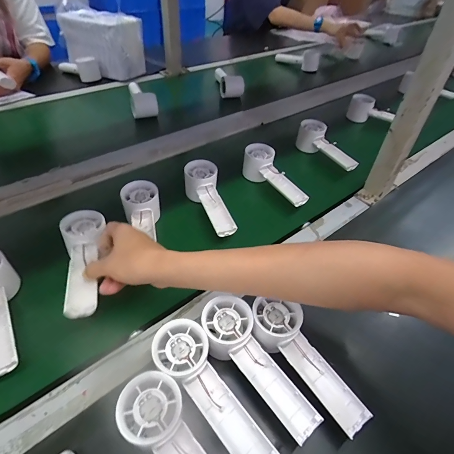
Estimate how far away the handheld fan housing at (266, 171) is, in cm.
56.6
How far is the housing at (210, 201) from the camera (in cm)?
50.9
